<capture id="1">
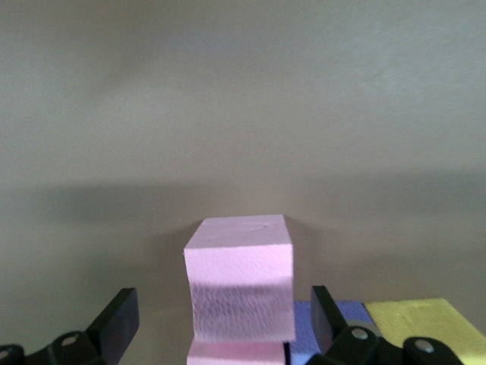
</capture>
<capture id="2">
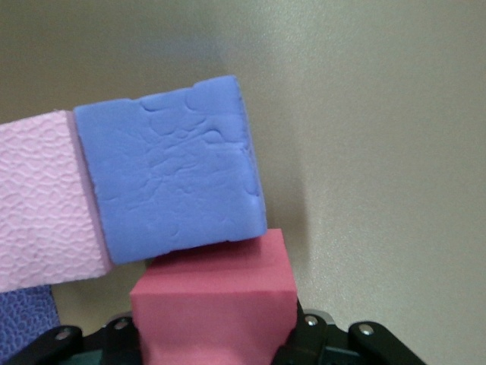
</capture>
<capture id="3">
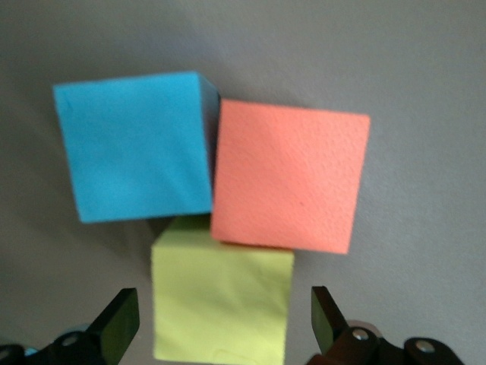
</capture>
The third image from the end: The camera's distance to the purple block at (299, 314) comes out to 20.9 centimetres.
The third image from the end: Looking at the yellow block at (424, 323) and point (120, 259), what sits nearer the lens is the yellow block at (424, 323).
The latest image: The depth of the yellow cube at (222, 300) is 13.6 centimetres.
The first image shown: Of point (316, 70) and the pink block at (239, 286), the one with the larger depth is point (316, 70).
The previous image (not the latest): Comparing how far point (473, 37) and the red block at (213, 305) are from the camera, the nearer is the red block at (213, 305).
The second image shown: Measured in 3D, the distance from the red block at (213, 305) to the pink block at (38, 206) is 7.3 centimetres.
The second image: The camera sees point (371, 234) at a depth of 16.3 centimetres.
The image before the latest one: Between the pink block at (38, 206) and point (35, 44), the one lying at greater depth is point (35, 44).
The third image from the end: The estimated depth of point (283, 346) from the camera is 17.9 centimetres.
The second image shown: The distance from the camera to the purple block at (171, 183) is 10.7 centimetres.
